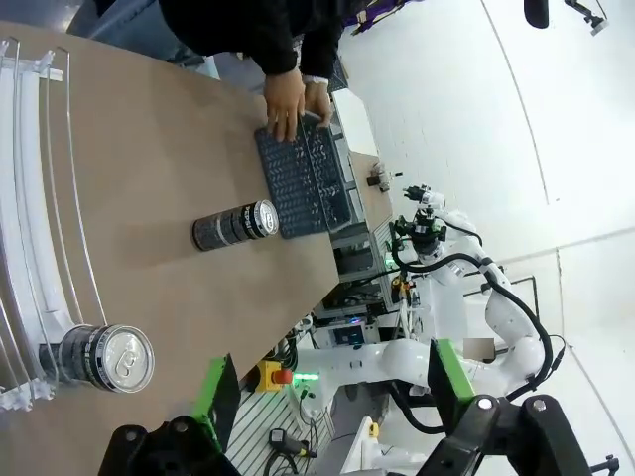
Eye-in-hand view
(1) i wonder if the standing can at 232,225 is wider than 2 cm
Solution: Yes
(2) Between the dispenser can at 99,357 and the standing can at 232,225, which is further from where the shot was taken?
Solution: The standing can
